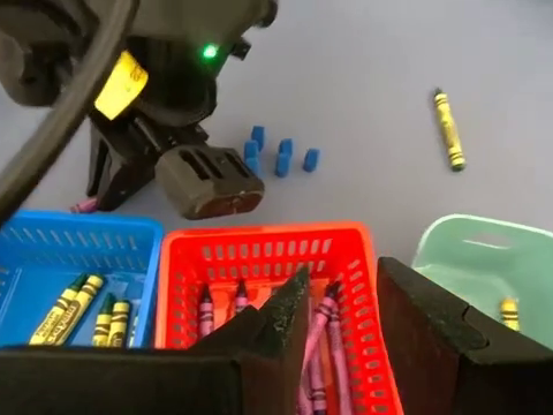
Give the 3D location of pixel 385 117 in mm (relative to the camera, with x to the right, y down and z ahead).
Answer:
(96, -80, 325)

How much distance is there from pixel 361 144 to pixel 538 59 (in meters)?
0.24

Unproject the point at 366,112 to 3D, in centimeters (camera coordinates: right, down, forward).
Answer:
(8.0, -8.4, 32.6)

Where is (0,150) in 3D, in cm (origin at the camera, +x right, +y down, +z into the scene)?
(-20.3, -4.2, 28.6)

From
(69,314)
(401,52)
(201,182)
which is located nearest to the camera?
(201,182)

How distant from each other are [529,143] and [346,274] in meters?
0.23

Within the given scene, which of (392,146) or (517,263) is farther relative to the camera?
(392,146)

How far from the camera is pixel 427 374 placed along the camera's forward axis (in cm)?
6.8

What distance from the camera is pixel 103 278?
24.3 cm

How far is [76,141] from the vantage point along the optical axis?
0.29m

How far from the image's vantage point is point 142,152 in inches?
8.92

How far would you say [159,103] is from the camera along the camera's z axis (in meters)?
0.20

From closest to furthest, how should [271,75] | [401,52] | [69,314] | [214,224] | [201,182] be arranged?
[201,182]
[69,314]
[214,224]
[271,75]
[401,52]

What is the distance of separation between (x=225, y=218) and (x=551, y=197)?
268 millimetres

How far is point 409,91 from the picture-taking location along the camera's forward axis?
13.41 inches

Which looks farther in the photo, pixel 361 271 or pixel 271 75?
pixel 271 75

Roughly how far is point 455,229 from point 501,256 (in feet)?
0.15

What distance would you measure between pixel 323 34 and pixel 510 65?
0.20 metres

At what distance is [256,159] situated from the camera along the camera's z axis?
276mm

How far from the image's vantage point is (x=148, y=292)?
18.8cm

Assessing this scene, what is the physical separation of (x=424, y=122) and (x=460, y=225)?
0.14 m

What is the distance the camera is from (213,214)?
19.9cm

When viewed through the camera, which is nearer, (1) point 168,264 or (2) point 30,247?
(1) point 168,264
